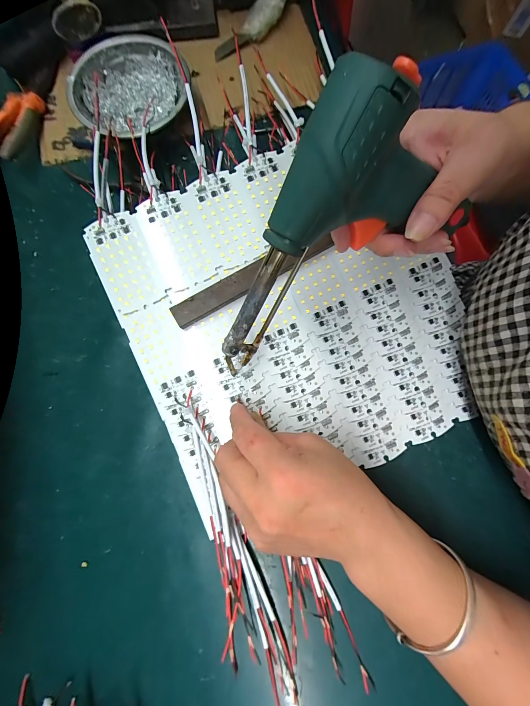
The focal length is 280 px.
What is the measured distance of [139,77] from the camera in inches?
12.65

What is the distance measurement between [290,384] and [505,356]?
0.160 m

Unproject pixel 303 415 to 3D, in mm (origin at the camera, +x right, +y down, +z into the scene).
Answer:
(36, 57, 256)

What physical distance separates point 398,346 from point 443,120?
0.165m

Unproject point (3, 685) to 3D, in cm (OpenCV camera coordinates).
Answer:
(-21.2, 27.0, 22.6)

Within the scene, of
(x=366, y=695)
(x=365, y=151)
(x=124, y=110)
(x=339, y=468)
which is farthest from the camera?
(x=124, y=110)

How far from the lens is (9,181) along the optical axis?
12.83 inches

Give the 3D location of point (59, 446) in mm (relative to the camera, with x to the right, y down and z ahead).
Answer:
(-196, 90, 266)

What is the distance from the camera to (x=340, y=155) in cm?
13.2

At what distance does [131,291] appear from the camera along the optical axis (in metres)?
0.251

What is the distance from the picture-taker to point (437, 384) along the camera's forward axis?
10.40 inches

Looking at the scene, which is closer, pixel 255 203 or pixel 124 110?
pixel 255 203

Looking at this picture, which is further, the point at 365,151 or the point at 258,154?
the point at 258,154

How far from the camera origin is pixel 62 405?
27.4 centimetres

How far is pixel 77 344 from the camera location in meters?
0.286

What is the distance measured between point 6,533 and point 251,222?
362 mm

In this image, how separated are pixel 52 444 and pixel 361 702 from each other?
34.0cm

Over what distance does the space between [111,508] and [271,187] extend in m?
0.331

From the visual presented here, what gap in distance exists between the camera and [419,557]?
170mm

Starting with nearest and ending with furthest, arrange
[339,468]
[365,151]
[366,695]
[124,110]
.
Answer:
[365,151]
[339,468]
[366,695]
[124,110]

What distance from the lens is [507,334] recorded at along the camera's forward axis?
0.643 feet

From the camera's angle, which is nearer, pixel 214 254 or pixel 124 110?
pixel 214 254
